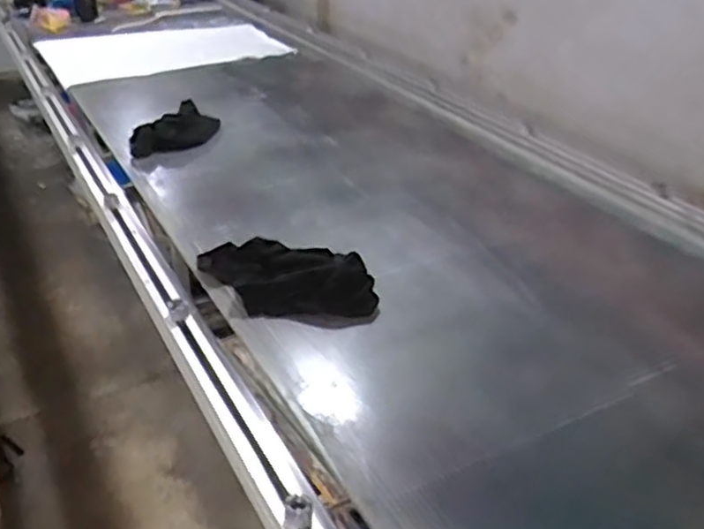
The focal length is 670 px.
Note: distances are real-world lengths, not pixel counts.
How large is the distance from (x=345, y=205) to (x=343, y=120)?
413 millimetres

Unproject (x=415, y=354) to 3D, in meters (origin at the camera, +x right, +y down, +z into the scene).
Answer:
(0.117, 0.167, 1.254)

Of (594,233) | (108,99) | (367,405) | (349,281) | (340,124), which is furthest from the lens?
(108,99)

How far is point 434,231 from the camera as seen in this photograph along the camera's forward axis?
157.8 centimetres

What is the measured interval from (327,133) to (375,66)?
619 millimetres

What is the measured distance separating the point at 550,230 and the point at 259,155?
0.778 meters

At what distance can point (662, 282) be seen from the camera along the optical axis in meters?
1.451

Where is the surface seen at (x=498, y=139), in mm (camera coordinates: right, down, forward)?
(423, -361, 2001)

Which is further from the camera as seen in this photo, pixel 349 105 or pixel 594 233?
pixel 349 105

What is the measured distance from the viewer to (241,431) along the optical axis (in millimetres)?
990

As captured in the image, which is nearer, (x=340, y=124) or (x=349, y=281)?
(x=349, y=281)

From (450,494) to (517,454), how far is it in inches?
5.57

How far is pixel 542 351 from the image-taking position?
1283 millimetres

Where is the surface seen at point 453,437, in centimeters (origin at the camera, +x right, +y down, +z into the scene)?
(16.1, 27.6, 108.4)

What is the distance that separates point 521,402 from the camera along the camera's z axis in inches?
45.15

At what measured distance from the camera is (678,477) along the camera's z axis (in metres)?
1.012

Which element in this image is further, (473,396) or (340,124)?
(340,124)

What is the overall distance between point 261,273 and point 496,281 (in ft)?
1.614

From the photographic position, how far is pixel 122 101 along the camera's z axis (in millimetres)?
2346

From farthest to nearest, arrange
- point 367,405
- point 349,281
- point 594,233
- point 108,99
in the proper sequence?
point 108,99 > point 594,233 > point 349,281 > point 367,405

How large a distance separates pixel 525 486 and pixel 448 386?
8.69 inches

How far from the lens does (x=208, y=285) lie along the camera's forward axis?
1.387 metres

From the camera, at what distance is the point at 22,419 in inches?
75.65
